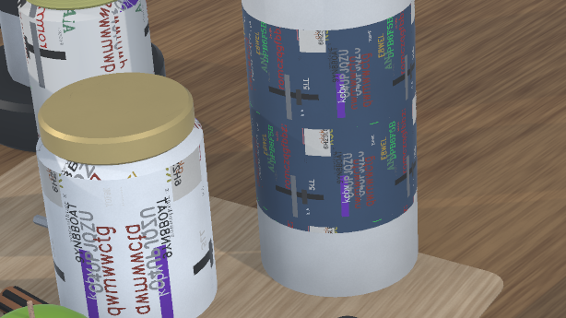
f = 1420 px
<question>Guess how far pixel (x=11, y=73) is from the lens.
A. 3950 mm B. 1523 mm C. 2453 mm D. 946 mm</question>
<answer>D.</answer>
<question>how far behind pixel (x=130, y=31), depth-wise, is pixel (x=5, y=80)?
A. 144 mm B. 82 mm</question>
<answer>A.</answer>
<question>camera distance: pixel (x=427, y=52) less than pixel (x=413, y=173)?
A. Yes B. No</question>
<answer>B.</answer>
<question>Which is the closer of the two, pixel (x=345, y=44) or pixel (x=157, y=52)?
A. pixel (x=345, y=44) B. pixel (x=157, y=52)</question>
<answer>A.</answer>
